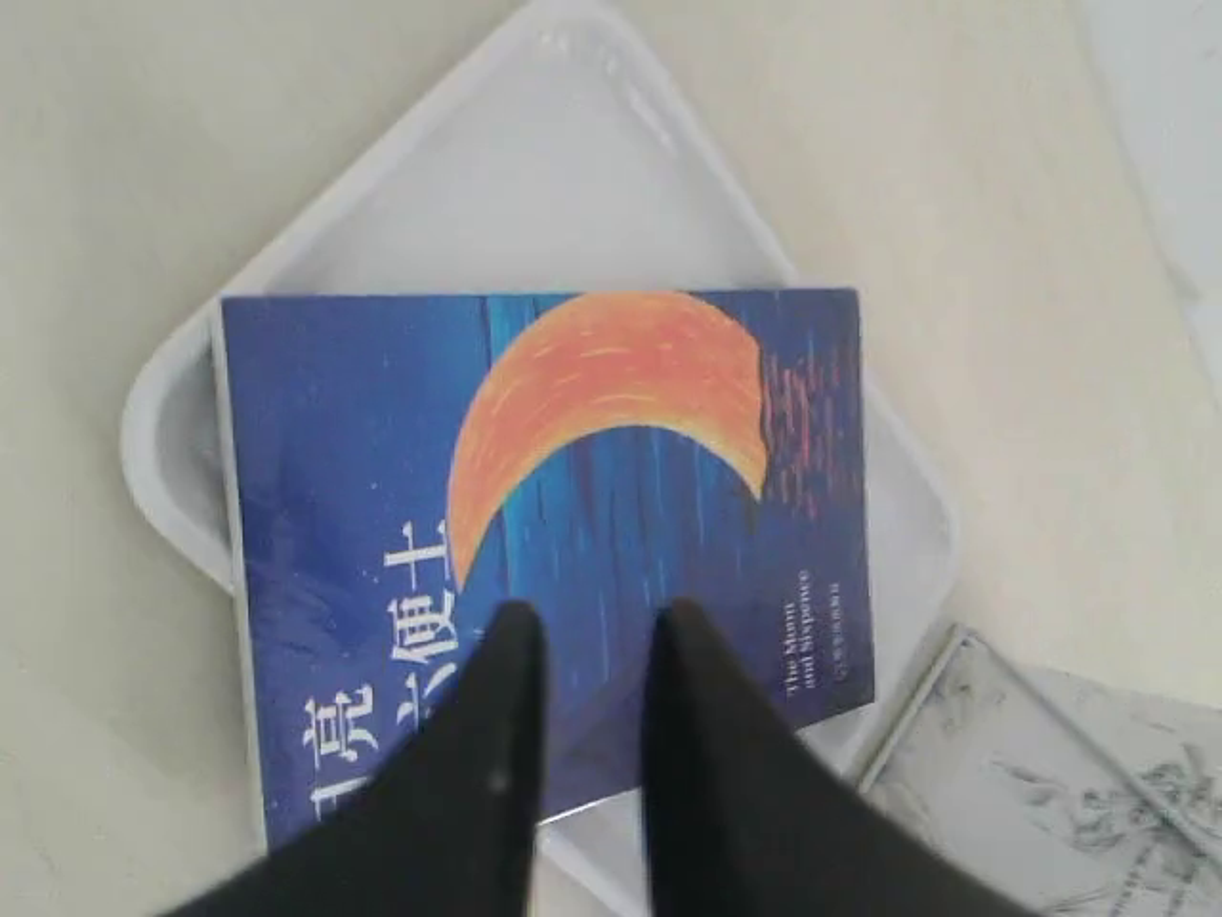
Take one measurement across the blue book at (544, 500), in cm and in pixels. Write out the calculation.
Actual size: about 14.5 cm
Opposite edges: (536, 295), (558, 814)
Size in pixels = sqrt((558 - 536)^2 + (814 - 295)^2) = 519 px
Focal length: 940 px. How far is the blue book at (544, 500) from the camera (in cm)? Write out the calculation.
Distance = focal length * actual size / size in pixels = 940 * 14.5 / 519 = 26.3 cm
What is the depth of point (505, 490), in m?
0.250
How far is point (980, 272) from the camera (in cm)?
39.9
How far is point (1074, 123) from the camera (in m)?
0.434
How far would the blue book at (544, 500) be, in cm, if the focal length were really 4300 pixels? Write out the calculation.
Distance = focal length * actual size / size in pixels = 4300 * 14.5 / 519 = 120.1 cm
